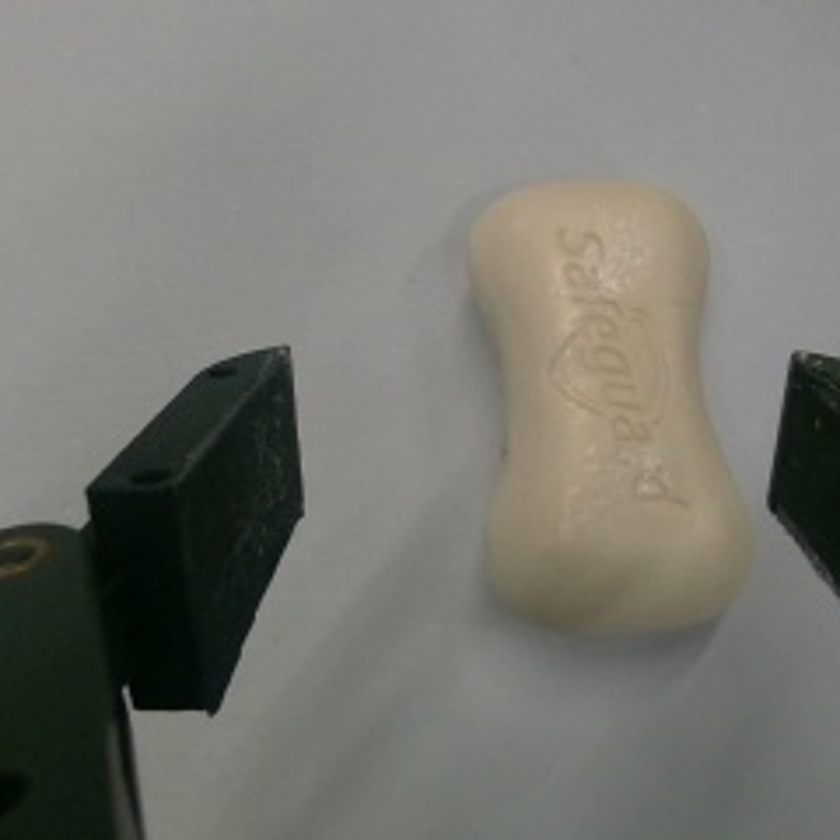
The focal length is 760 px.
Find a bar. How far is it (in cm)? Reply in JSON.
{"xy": [607, 407], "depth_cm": 14.1}
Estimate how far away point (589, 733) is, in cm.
15.5
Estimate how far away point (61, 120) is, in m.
0.185
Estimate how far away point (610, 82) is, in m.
0.197
